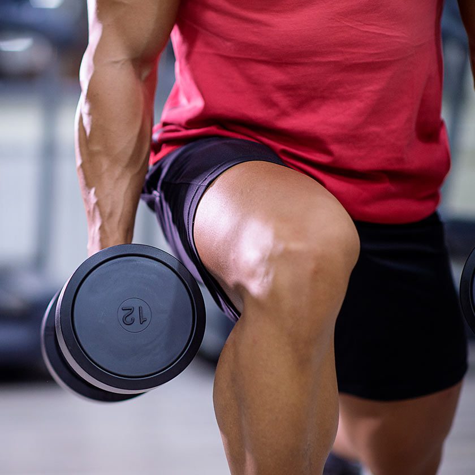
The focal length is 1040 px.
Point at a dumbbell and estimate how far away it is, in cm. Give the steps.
Pixel: (123, 323)
Endpoints: (52, 375), (190, 273)
Apparent size = sqrt((190 - 52)^2 + (375 - 273)^2) = 172 px
True size ≈ 17.4 cm
Depth = focal length * true size / apparent size = 1040 * 17.4 / 172 = 105.2 cm
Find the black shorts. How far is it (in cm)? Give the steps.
Pixel: (380, 290)
Endpoints: (158, 162), (466, 363)
Apparent size = sqrt((466 - 158)^2 + (363 - 162)^2) = 368 px
True size ≈ 47.4 cm
Depth = focal length * true size / apparent size = 1040 * 47.4 / 368 = 134.0 cm
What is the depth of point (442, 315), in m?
1.365
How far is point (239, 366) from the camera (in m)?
0.960
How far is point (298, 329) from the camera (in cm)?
93.9
